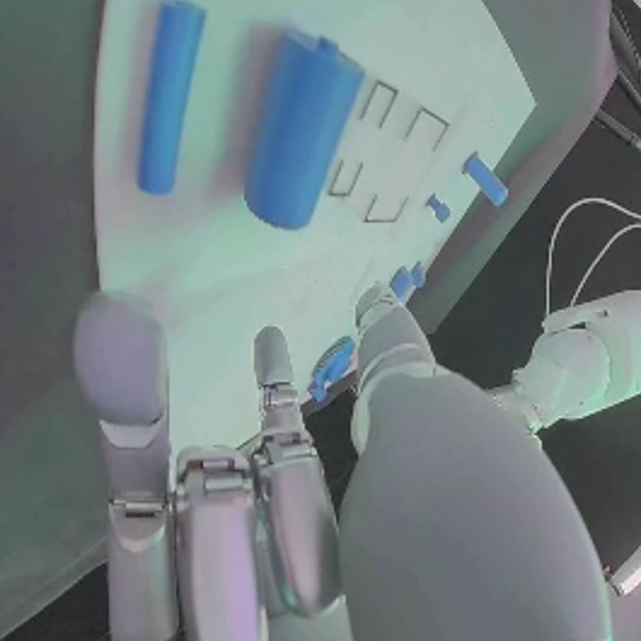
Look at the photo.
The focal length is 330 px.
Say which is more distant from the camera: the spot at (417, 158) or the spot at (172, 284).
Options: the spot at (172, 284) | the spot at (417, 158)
the spot at (417, 158)

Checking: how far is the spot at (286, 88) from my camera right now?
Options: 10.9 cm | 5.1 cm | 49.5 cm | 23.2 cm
10.9 cm

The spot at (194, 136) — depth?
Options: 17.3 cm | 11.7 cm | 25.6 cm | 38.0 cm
11.7 cm

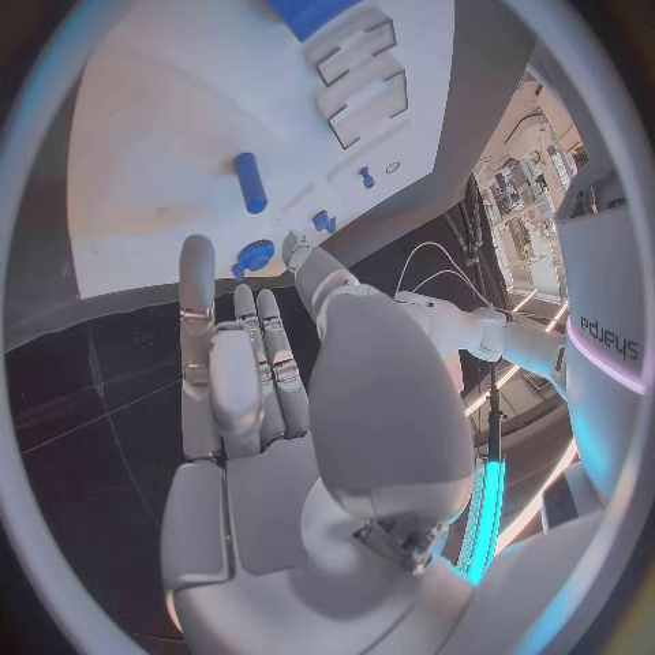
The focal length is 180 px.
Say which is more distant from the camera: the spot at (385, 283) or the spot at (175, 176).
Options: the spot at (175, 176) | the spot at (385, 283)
the spot at (385, 283)

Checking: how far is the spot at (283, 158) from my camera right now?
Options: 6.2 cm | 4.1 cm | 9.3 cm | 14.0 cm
14.0 cm

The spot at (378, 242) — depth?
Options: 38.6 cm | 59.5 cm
59.5 cm

